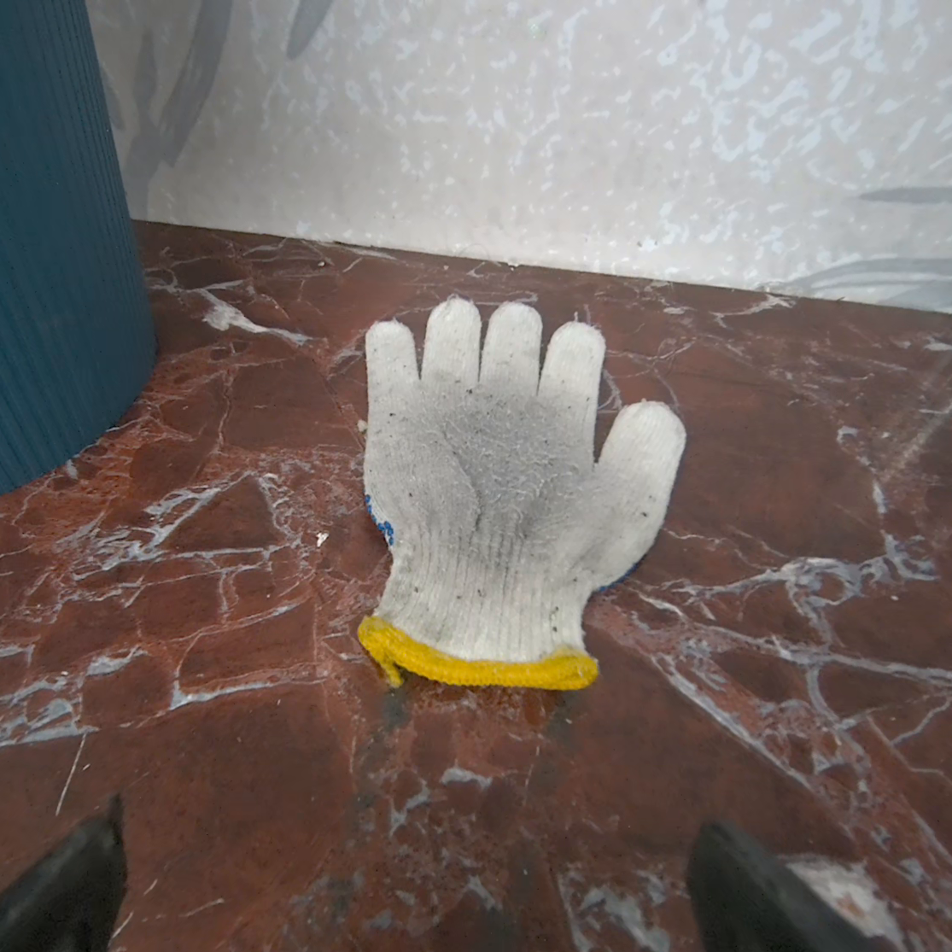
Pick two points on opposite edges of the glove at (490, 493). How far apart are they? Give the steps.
Real size ≈ 12.6 cm
Edges: (365, 490), (670, 498)
Size in the image = √((670 − 365)² + (498 − 490)²) = 305 px
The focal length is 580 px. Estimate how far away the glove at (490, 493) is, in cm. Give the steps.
Distance = focal length × real size ÷ size in the image = 580 × 12.6 ÷ 305 = 24.0 cm
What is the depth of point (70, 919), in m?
0.079
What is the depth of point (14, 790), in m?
0.165
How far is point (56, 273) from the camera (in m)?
0.211
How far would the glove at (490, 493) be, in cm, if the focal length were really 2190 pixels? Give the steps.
Distance = focal length × real size ÷ size in the image = 2190 × 12.6 ÷ 305 = 90.5 cm
